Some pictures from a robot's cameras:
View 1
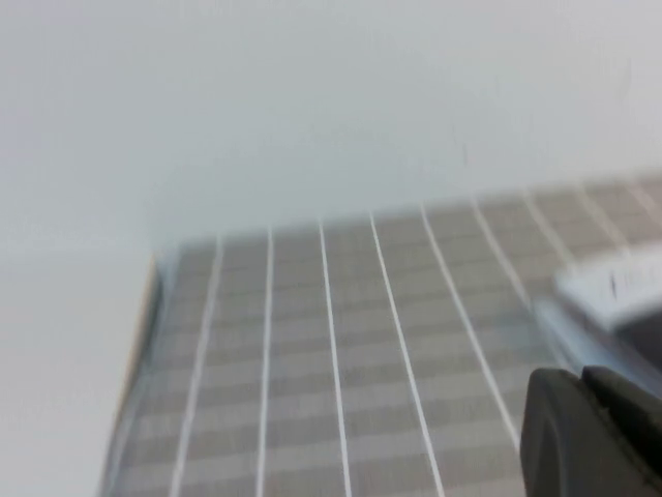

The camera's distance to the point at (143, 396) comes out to 40.0 cm.
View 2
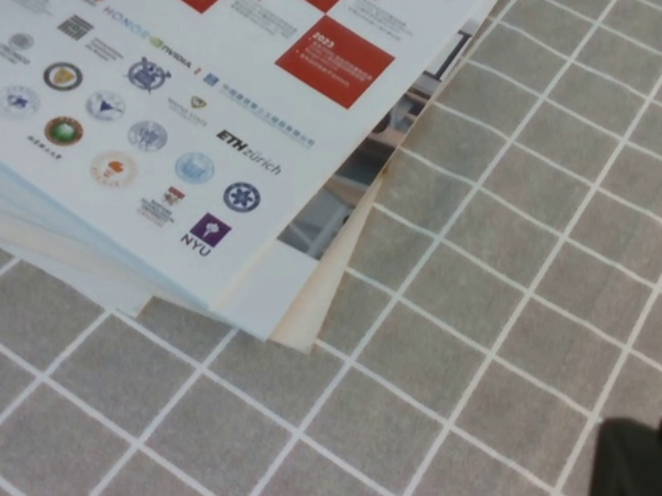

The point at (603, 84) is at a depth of 44.3 cm.
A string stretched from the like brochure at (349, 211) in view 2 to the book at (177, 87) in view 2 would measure 10.4 cm.
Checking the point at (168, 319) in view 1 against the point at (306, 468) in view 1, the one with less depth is the point at (306, 468) in view 1.
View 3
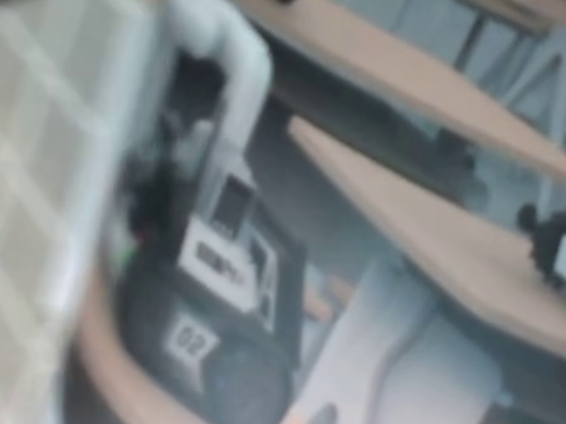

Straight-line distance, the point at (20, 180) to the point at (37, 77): 3.5 cm.
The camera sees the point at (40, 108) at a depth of 31.3 cm.
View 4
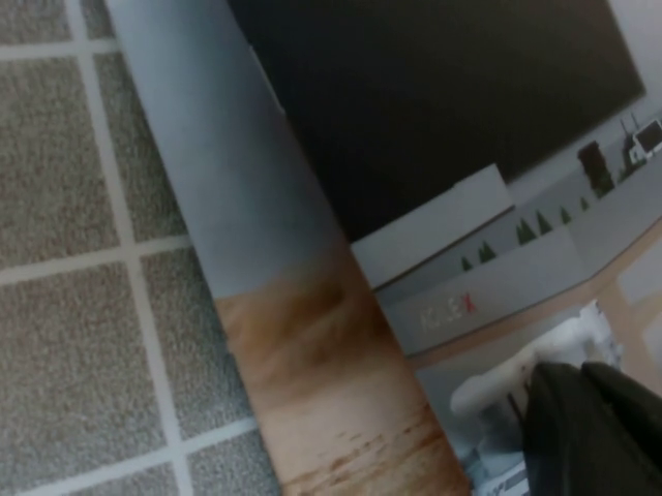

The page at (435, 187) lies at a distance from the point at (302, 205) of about 2.5 cm.
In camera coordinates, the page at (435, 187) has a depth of 10.7 cm.
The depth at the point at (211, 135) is 11.2 cm.
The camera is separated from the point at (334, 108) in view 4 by 10.8 cm.
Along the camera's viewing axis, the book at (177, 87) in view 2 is 39.2 cm out.
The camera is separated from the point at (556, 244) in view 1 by 50.0 cm.
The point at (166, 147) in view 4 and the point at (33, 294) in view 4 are 3.2 cm apart.
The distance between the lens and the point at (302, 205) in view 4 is 11.6 cm.
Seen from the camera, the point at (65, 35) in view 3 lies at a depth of 29.9 cm.
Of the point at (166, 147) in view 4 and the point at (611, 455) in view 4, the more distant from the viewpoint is the point at (166, 147) in view 4.
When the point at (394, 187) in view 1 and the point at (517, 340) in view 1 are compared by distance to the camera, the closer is the point at (517, 340) in view 1.
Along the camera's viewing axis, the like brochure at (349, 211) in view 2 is 37.5 cm out.
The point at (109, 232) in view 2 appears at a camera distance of 34.9 cm.
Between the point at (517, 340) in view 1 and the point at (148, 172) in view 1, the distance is 30.5 cm.
